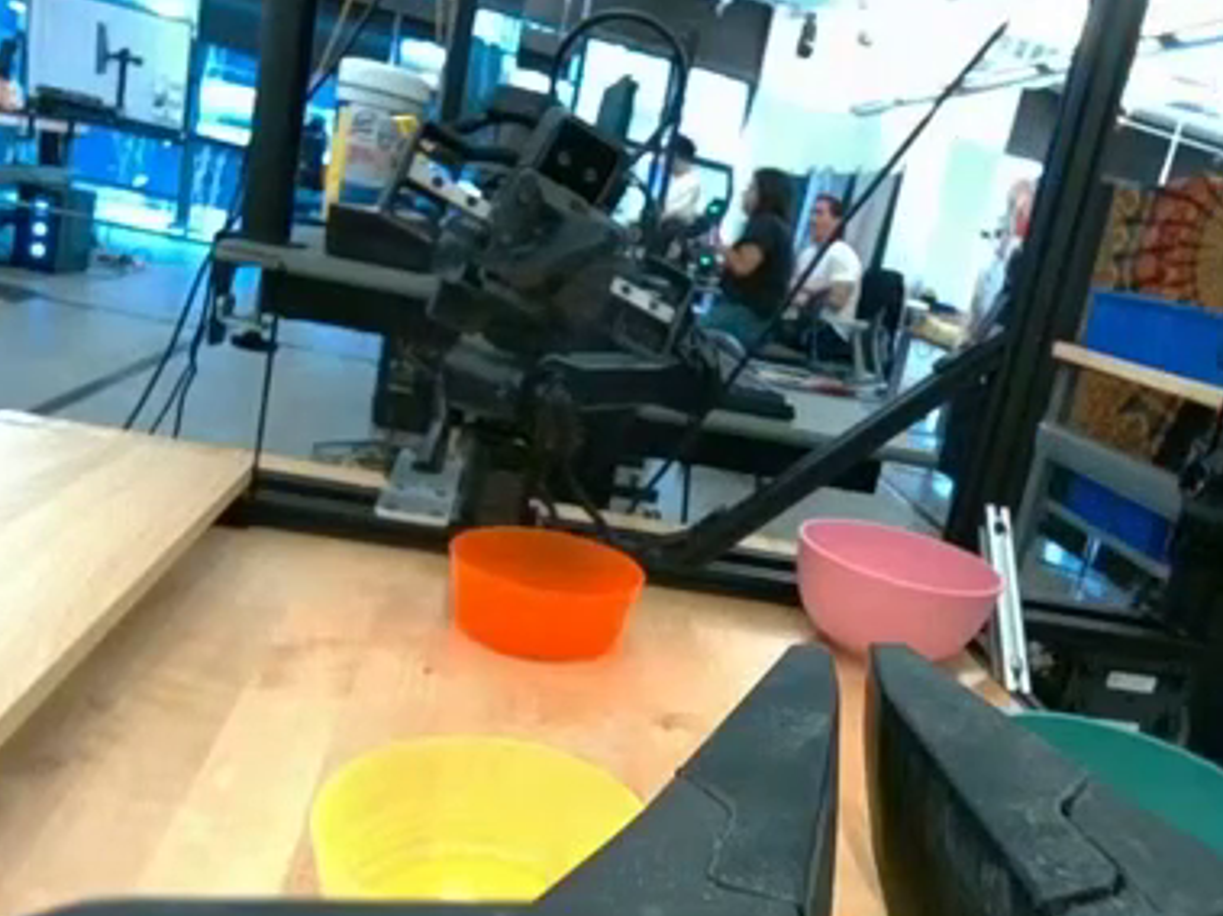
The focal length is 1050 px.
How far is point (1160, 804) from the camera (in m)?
0.478
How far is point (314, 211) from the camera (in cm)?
115.6
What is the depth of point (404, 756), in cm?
39.4
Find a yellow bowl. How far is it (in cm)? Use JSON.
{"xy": [463, 820], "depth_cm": 40.3}
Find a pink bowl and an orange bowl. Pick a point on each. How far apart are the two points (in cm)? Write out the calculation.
Pink bowl: at (898, 588), depth ≈ 65.6 cm
Orange bowl: at (546, 562), depth ≈ 67.4 cm
Offset in the image plane ≈ 22.5 cm
Depth offset = 67.4 − 65.6 = 1.8 cm
Distance = √(offset in the image plane² + depth offset²) = √(22.5² + 1.8²) = 22.6 cm
